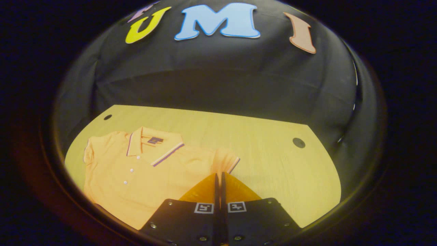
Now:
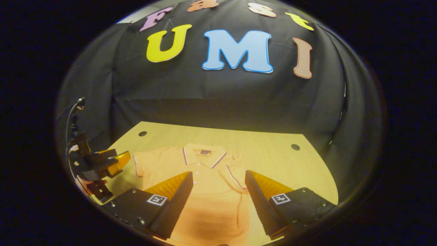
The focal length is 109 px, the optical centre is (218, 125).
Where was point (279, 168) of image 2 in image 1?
[269, 177]
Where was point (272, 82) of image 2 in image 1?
[260, 48]
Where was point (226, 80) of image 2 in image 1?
[200, 47]
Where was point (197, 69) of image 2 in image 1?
[169, 42]
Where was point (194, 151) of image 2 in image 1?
[141, 138]
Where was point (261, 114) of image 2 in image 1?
[248, 91]
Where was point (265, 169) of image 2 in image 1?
[242, 178]
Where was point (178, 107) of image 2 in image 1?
[146, 86]
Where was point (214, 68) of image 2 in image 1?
[187, 38]
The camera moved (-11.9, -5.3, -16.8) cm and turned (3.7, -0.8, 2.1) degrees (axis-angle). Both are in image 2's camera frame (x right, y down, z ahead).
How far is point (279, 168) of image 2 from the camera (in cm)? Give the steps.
Match in image 1: (269, 177)
Lens distortion: too large to triangulate
Estimated depth ≈ 35.5 cm
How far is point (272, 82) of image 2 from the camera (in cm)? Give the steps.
Match in image 1: (260, 48)
Lens distortion: too large to triangulate
Estimated depth ≈ 46.6 cm
